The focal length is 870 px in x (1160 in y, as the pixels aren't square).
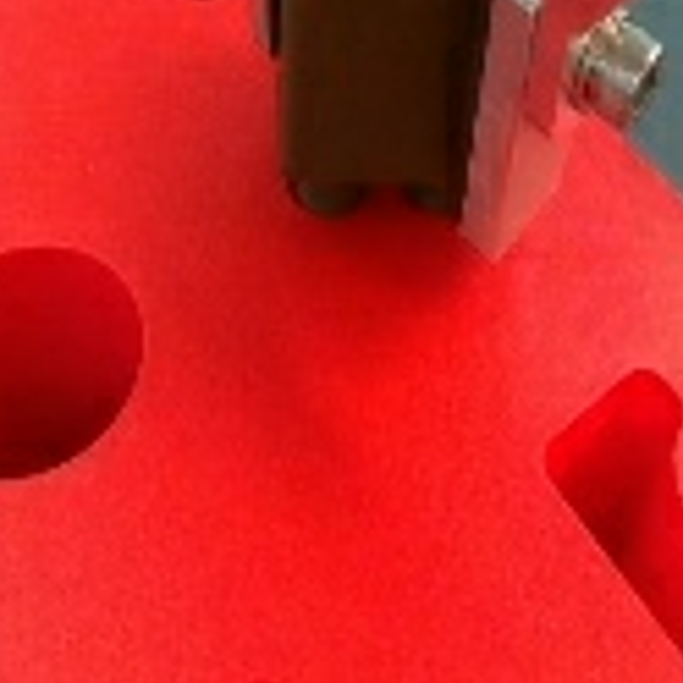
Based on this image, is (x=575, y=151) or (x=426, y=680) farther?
(x=575, y=151)

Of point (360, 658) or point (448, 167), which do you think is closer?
point (360, 658)

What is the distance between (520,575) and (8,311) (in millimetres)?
91

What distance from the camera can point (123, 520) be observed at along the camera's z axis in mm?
119

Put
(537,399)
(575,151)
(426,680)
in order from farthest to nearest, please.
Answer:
1. (575,151)
2. (537,399)
3. (426,680)

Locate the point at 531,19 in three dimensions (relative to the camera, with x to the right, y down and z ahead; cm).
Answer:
(2.4, -3.0, 10.7)

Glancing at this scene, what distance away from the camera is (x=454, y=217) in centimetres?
14.3

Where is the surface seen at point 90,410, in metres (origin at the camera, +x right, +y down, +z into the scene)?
(-0.046, 0.009, 0.159)

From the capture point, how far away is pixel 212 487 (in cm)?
12.3

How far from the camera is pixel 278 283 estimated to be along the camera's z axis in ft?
0.468

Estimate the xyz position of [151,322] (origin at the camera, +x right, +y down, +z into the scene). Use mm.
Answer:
(-30, -2, 137)

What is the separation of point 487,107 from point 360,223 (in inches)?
1.46

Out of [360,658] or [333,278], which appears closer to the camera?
[360,658]

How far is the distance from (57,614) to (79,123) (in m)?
0.074

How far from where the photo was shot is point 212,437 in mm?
127

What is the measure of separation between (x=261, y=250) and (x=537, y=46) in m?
0.056

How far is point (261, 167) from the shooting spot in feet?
0.514

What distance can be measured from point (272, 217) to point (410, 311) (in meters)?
0.028

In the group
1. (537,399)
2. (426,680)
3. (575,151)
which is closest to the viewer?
(426,680)

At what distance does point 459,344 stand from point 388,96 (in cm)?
3.2

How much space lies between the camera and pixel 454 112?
0.129m

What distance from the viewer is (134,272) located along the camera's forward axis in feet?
0.464

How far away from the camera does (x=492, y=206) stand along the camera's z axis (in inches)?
4.93
